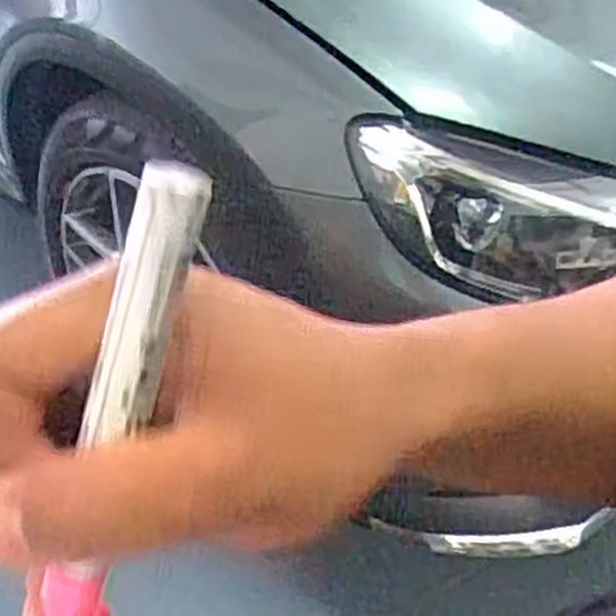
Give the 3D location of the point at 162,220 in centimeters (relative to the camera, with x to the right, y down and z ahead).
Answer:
(-3.1, -1.8, 18.2)

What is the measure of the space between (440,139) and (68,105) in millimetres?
636

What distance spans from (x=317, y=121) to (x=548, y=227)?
35.3cm

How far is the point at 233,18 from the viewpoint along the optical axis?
1.18m

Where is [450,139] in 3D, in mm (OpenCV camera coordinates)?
(164, -195, 1001)

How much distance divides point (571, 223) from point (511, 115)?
0.18 m

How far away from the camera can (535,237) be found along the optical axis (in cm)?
106.5

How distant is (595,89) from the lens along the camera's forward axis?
44.52 inches

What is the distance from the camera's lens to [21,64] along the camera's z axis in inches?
52.68

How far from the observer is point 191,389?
20.9 centimetres

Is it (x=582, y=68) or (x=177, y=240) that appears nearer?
(x=177, y=240)

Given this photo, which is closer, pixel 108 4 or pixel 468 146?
pixel 468 146

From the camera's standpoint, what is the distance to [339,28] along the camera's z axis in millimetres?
1020

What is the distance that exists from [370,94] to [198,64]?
1.436 ft

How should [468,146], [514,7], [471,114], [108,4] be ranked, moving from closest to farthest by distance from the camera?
1. [468,146]
2. [471,114]
3. [108,4]
4. [514,7]

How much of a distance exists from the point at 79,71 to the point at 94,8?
0.23 m

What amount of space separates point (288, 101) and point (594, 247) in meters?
0.47

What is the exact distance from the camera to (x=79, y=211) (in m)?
1.52

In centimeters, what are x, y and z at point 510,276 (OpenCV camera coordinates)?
(24.7, -4.0, 107.3)

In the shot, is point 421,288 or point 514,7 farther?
point 514,7

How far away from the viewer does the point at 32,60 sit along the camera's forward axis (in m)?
1.31

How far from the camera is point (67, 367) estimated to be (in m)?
0.20

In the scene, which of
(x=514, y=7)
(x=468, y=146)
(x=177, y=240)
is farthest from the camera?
(x=514, y=7)
